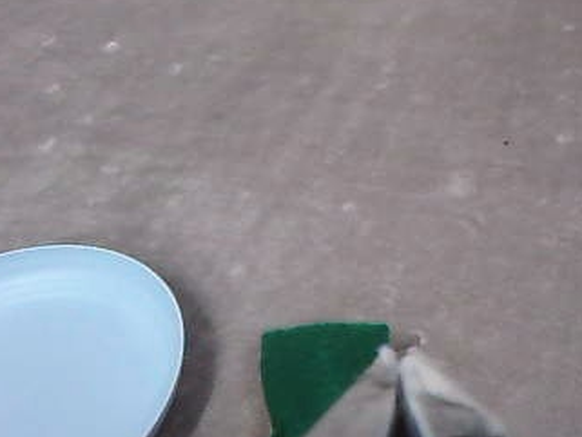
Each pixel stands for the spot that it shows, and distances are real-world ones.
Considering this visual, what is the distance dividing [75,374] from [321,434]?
0.401 metres

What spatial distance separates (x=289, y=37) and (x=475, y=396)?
15.92 inches

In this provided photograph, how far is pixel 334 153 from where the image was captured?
1.942 ft

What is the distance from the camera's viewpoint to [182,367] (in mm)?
474

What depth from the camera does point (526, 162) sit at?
0.546 m

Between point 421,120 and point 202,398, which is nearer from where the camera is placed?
point 202,398

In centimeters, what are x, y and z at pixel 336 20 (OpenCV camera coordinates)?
(4.0, -17.6, 73.0)

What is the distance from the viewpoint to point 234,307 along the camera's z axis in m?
0.499

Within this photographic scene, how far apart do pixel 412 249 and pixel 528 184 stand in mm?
95

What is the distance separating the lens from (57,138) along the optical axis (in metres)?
0.662

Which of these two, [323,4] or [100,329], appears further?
[323,4]

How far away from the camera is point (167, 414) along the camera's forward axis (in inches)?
17.79

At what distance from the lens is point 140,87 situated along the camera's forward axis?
2.288 feet

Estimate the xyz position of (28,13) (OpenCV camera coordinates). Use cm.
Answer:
(-24.9, -19.7, 83.0)

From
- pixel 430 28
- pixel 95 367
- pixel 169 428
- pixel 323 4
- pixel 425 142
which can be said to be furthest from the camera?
pixel 323 4

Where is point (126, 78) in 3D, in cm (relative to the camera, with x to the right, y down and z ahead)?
(-13.7, -11.8, 71.3)

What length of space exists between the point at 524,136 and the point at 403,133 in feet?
0.290

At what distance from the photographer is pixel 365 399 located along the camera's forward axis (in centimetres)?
11.1

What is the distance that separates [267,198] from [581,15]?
0.324 meters

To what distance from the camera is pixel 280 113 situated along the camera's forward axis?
638 mm

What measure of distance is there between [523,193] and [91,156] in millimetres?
322

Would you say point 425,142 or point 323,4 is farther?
point 323,4

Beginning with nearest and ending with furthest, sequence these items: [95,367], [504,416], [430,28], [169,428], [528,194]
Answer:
[504,416] → [169,428] → [95,367] → [528,194] → [430,28]
